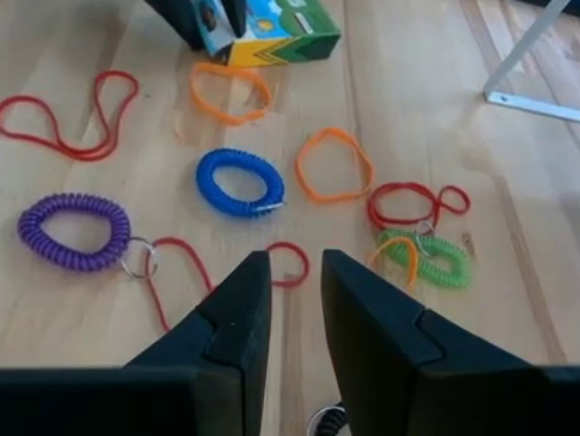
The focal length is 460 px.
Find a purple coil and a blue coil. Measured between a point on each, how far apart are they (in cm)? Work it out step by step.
Purple coil: pixel (82, 262), depth ≈ 22.6 cm
Blue coil: pixel (225, 158), depth ≈ 29.3 cm
Gap in the image plane ≈ 8.7 cm
Depth gap = 29.3 - 22.6 = 6.7 cm
Straight-line distance = √(gap in the image plane² + depth gap²) = √(8.7² + 6.7²) = 11.0 cm
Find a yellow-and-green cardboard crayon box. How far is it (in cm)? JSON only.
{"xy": [290, 34], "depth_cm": 34.8}
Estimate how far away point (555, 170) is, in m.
0.373
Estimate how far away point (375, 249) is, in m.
0.286
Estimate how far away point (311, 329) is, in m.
0.246
